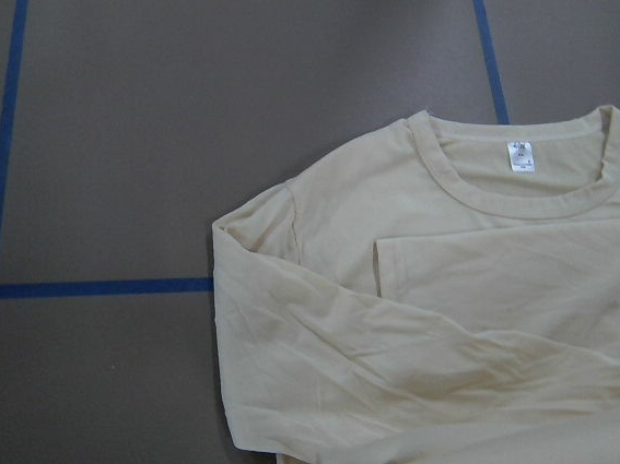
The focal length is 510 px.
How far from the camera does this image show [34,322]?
0.342 meters

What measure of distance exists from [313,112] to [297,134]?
0.078 feet

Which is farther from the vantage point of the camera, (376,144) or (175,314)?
(376,144)

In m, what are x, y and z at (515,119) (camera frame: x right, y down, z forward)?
(0.173, -0.095, 0.434)

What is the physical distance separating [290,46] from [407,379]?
0.285 m

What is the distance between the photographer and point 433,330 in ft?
1.181

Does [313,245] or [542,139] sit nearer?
[313,245]

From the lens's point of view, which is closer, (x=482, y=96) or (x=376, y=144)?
(x=376, y=144)

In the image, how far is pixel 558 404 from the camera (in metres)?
0.358

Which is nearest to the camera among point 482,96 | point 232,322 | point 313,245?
point 232,322

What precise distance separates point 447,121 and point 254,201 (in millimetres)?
175

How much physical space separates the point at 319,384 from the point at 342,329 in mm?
41

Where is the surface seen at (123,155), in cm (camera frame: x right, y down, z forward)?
(-14.3, -5.9, 38.7)

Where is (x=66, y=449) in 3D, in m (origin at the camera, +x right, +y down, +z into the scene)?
(-0.157, 0.140, 0.320)

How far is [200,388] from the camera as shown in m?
0.341

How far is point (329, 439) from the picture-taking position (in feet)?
1.098

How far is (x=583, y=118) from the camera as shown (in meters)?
0.440

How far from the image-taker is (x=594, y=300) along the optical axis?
384 mm

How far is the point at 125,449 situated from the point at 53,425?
0.163 feet

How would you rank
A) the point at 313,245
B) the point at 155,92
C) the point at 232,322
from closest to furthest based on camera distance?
1. the point at 232,322
2. the point at 313,245
3. the point at 155,92

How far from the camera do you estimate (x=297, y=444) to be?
332 mm

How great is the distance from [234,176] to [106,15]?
181mm

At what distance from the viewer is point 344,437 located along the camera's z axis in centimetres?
33.7
